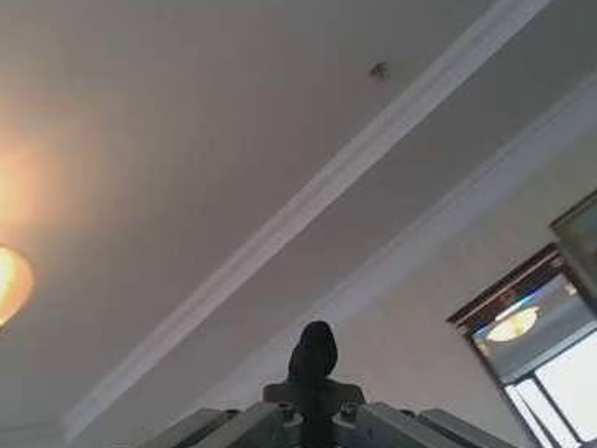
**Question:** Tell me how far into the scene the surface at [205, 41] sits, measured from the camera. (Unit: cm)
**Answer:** ~217 centimetres

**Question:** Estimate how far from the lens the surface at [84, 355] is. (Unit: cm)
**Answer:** ~351 centimetres

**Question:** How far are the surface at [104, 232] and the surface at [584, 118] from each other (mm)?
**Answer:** ~2574 millimetres

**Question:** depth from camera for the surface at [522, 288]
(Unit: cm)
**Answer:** ~357 centimetres

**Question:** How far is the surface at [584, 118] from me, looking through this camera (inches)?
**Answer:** ~139 inches

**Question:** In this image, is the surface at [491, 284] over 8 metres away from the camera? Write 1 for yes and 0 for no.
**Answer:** 0

